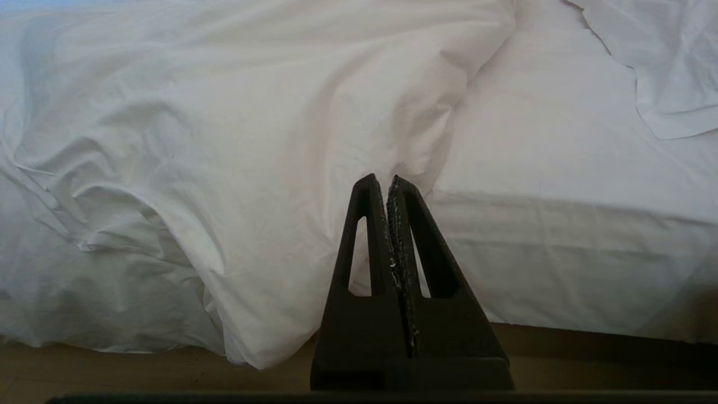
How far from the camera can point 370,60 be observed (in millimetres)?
381

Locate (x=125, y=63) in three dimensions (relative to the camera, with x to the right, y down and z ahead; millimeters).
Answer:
(-264, -156, 402)

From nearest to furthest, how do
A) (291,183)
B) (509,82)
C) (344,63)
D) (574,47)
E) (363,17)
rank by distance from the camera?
(291,183) < (344,63) < (363,17) < (509,82) < (574,47)

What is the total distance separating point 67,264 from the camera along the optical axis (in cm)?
42.3

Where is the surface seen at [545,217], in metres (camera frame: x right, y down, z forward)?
(0.201, 0.016, 0.393)

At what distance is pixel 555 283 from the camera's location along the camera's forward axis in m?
0.443

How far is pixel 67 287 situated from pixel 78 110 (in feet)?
0.707

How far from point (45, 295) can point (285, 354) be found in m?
0.324

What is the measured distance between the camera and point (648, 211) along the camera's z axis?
38.5 centimetres

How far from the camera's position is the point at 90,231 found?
40.0 cm

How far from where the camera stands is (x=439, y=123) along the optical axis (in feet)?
1.235

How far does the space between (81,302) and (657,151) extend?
716 millimetres

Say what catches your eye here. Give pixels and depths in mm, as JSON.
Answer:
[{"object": "wooden base strip", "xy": [617, 347], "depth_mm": 644}]

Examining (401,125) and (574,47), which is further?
(574,47)

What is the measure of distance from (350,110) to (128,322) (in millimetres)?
414

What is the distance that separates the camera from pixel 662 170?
39.6cm

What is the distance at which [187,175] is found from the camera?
1.120 ft

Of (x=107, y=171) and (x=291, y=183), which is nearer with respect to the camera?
(x=291, y=183)
